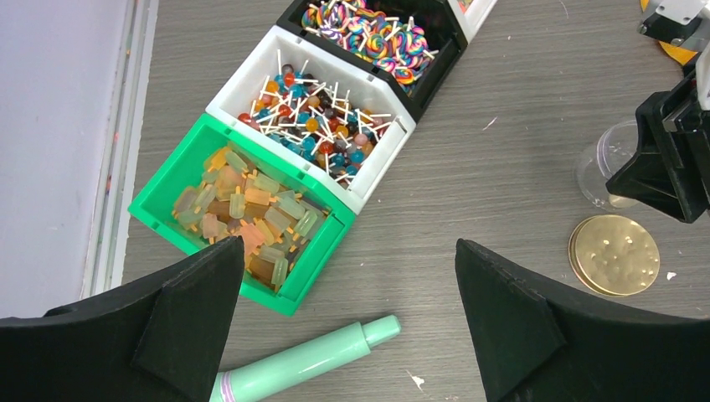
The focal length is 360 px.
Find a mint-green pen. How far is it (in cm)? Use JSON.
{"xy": [272, 374], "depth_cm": 33.4}
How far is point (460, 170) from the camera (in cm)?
40.9
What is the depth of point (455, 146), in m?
0.417
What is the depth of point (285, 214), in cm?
38.2
